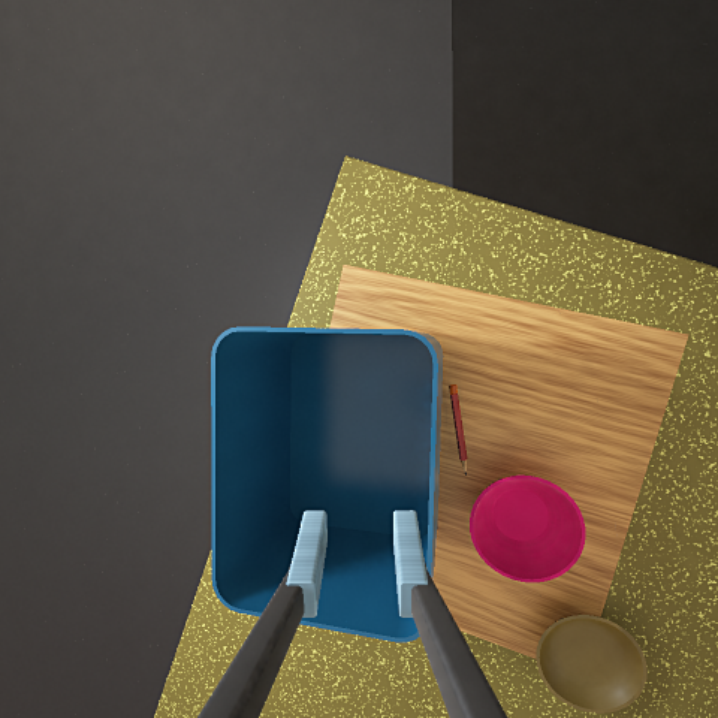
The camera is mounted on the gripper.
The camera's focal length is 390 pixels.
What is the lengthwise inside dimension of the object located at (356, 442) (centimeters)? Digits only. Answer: 19.6
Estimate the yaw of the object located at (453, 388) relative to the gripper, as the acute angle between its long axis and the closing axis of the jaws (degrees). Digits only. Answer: 82
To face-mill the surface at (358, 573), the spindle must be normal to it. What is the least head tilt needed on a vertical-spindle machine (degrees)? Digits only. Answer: 90
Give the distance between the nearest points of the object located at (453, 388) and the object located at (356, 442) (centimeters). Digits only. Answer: 0.6
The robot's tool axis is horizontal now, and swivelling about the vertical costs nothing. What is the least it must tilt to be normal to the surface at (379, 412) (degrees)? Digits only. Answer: 90
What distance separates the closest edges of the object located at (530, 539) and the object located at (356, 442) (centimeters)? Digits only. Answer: 2.8
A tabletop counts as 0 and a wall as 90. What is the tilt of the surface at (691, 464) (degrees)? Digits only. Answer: 0
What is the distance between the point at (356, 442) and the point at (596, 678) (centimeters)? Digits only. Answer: 30.0
